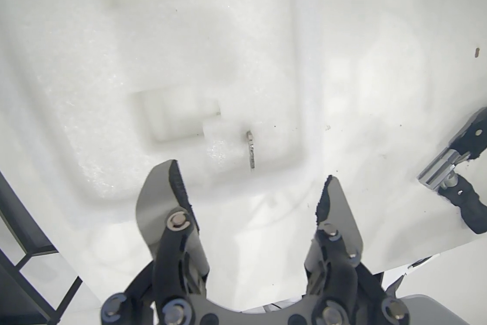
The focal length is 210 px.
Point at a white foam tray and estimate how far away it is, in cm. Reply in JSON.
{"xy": [119, 74], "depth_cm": 13.0}
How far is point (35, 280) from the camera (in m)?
1.008
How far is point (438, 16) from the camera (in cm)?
16.8
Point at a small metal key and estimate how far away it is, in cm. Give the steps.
Position in the image: (250, 150)
Edges: (249, 130), (253, 169)
Apparent size = √((253 − 249)² + (169 − 130)²) = 39 px
True size ≈ 3.8 cm
Depth = focal length × true size / apparent size = 210 × 3.8 / 39 = 20.5 cm
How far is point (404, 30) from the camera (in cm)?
16.9
